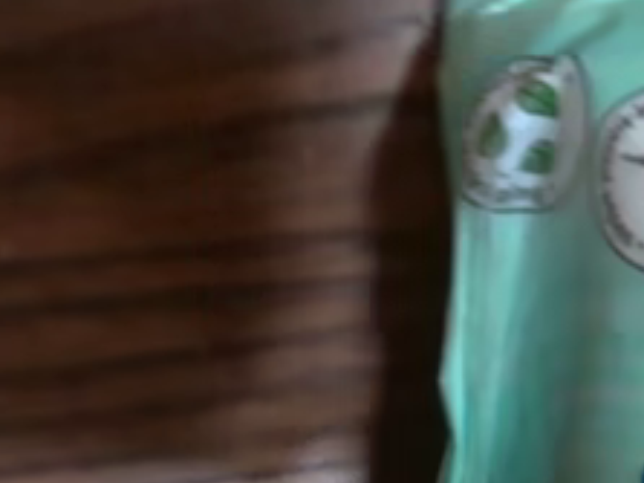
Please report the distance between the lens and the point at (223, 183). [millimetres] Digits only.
100
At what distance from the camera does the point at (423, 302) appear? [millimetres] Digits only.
105
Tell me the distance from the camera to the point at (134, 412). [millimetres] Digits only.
106
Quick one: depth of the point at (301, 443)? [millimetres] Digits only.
108
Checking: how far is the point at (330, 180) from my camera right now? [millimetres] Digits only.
101
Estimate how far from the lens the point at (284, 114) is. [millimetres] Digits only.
99
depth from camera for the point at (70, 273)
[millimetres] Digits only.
101
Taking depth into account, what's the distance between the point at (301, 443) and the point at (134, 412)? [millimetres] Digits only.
19
